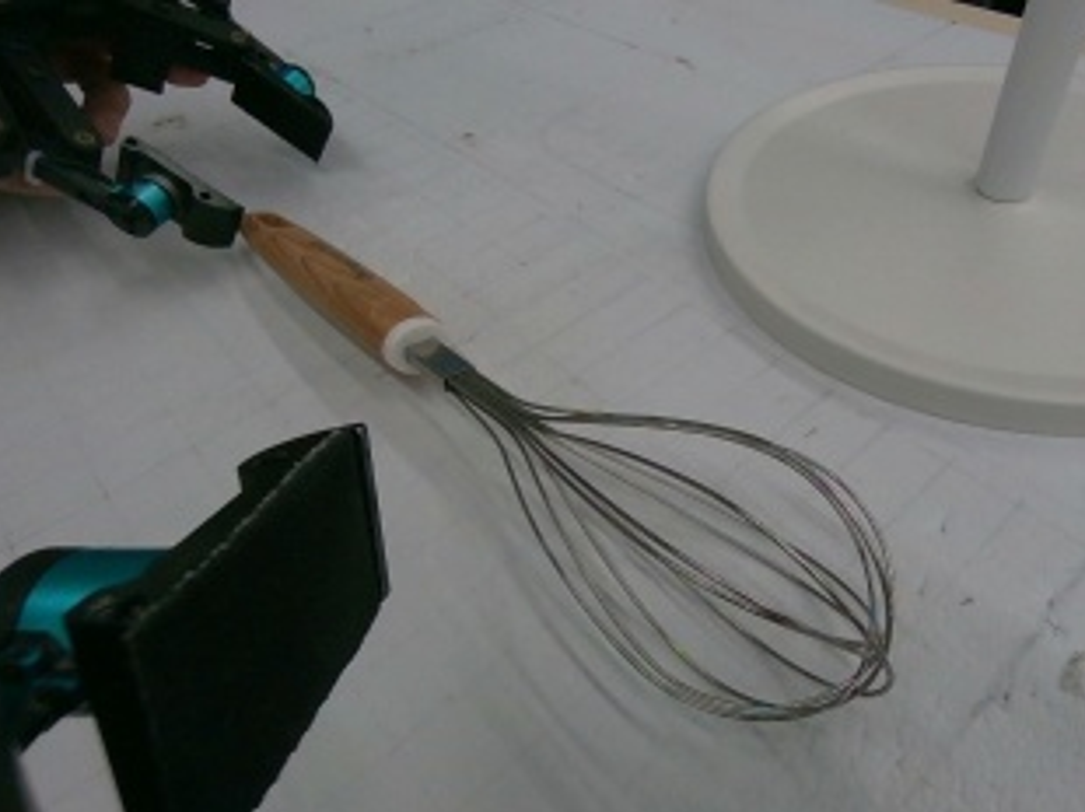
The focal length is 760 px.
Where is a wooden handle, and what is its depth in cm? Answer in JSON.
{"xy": [372, 309], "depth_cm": 21.8}
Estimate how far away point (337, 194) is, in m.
0.31
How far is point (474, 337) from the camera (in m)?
0.24
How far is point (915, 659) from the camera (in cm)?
16.3
